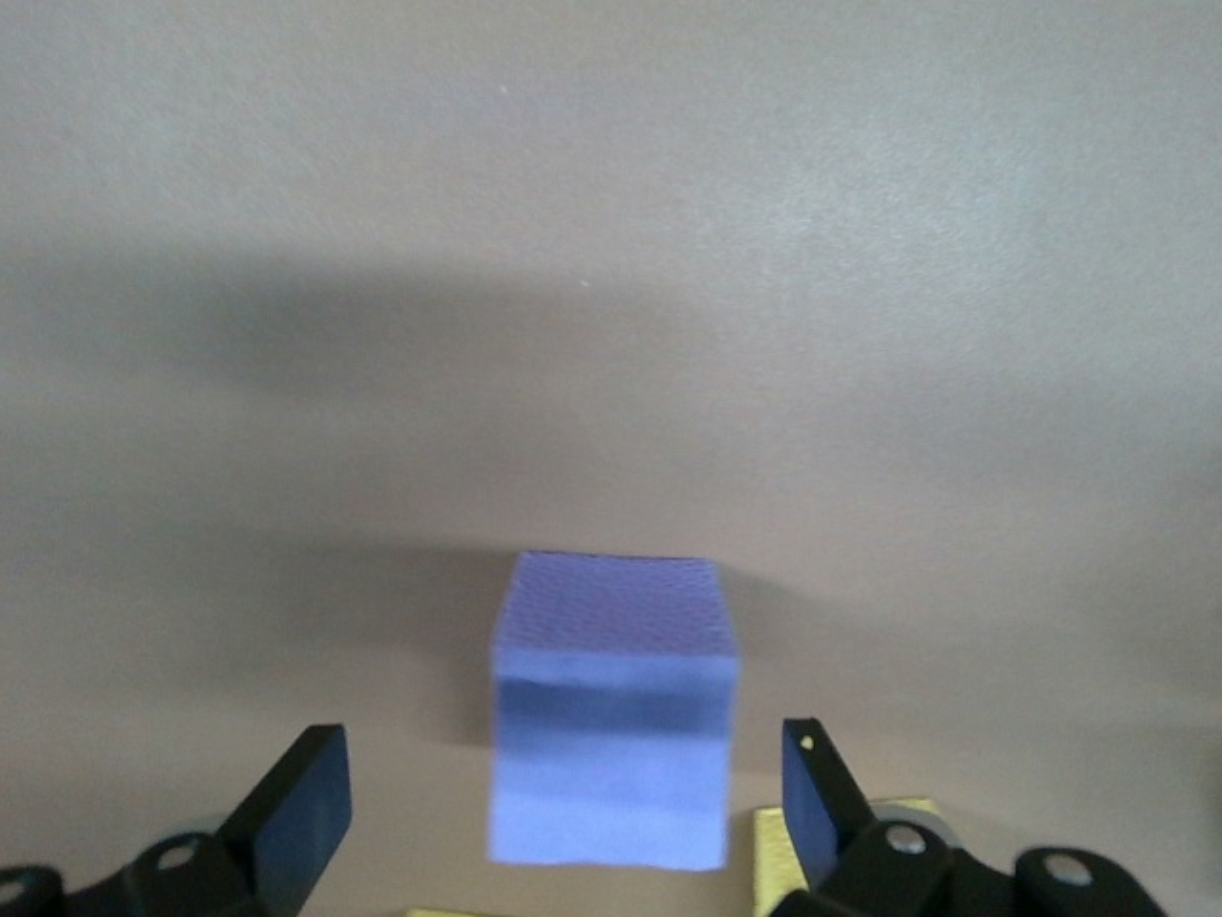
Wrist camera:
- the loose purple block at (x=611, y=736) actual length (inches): 3.2
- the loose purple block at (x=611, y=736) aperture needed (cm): 5.8
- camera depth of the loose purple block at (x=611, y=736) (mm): 179
